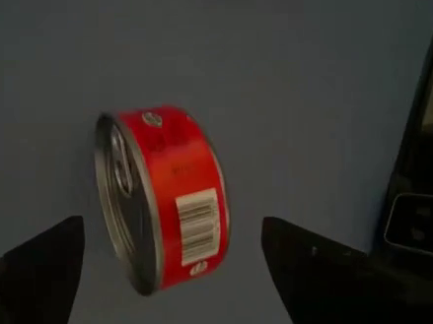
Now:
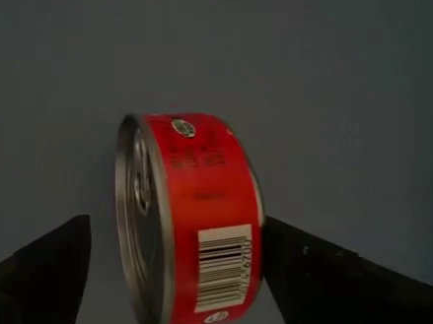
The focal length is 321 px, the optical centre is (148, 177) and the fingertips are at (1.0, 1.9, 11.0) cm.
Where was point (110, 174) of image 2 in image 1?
[90, 170]
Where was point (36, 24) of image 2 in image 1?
[38, 25]
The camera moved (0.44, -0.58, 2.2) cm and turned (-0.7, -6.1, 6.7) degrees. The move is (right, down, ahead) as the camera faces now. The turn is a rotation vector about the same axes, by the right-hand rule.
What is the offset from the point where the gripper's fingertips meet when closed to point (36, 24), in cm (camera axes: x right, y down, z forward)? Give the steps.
Same point in image 1: (38, 25)
Lens distortion: small
Corrected for the turn = (38, 25) rotated by (0.7, 6.1, -6.7) degrees = (58, 37)
Disparity in x = 58 - 36 = 22 px
Pixels from centre = 58 - 148 = -90 px
Depth = (focal length · move right - pixels from centre · move ahead) / disparity = (321 · 0.44 - (-90) · 2.2) / 22 = (141.24 - (-198)) / 22 = 339.24 / 22 = 15.4 cm
Right of the camera = (x - centre x) · depth / focal length = (36 - 148) · 15.4 / 321 = -5.4 cm
Down from the camera = (y - centre y) · depth / focal length = (24 - 177) · 15.4 / 321 = -7.3 cm
From the fingertips = (right, down, depth) - fingertips = (-5.4, -7.3, 15.4) - (1.0, 1.9, 11.0) = (-6.4, -9.2, 4.4) cm
Between the fingers? no
